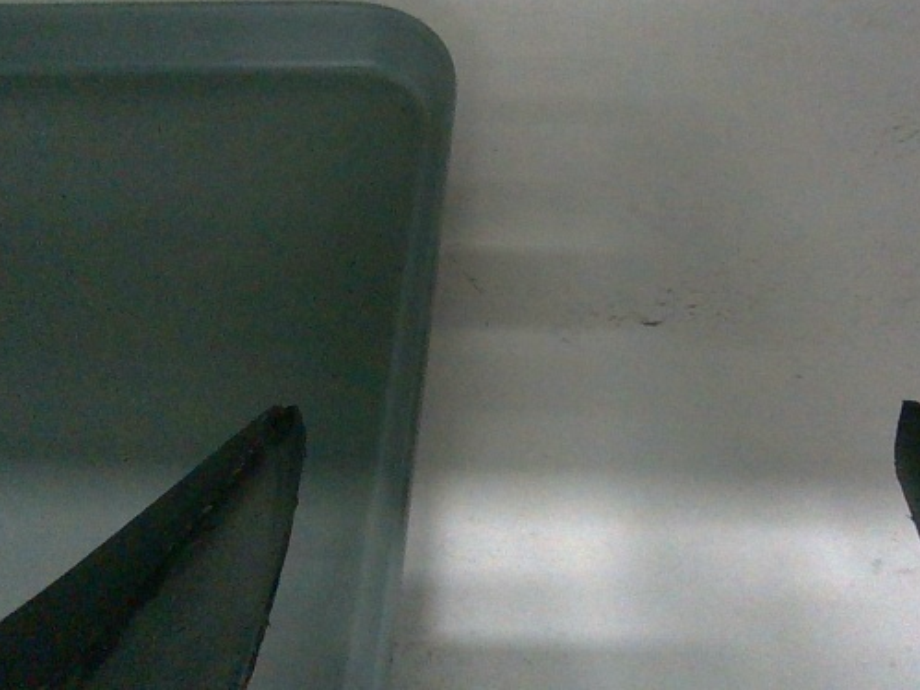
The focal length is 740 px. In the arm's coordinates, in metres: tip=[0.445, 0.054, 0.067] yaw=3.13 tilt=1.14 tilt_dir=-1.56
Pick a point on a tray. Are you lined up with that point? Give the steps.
Tray: pixel (166, 231)
Where the gripper would land, going straight down: (588, 520)
Error right in the picture ≈ -0.098 m
Error up in the picture ≈ 0.066 m
Picture right, in the arm's axes = (cos(yaw), sin(yaw)) = (cos(3.13), sin(3.13)) = (-1.000, 0.012)
Picture up, in the arm's axes = (-sin(yaw), cos(yaw)) = (-0.012, -1.000)
Move = error right × picture right + error up × picture up = -0.098 × (-1.000, 0.012) + 0.066 × (-0.012, -1.000) = (0.097, -0.067) m
Target = tip + move = (0.445, 0.054) + (0.097, -0.067) = (0.542, -0.013) m
Length of the move = √(0.097² + (-0.067)²) = 0.118 m
Lined up (within 0.02 m)? 0.118 ≥ 0.02, so no
